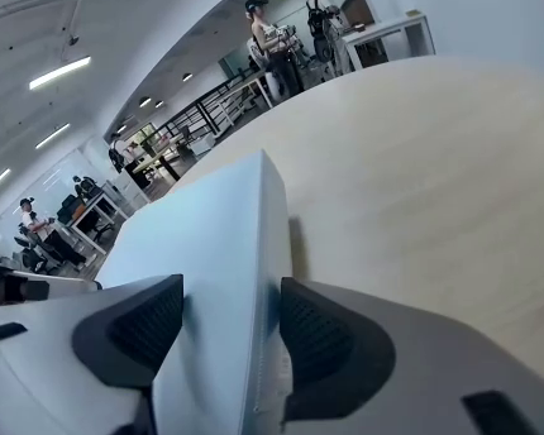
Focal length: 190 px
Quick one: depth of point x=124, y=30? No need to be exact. 6ft
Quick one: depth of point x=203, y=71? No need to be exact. 14ft
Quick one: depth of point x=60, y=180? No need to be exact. 11ft
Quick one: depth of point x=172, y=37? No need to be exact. 7ft
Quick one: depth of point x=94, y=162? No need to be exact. 13ft
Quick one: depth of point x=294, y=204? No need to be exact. 1ft
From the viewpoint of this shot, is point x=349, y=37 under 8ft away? Yes
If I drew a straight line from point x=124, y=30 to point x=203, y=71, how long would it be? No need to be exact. 8ft
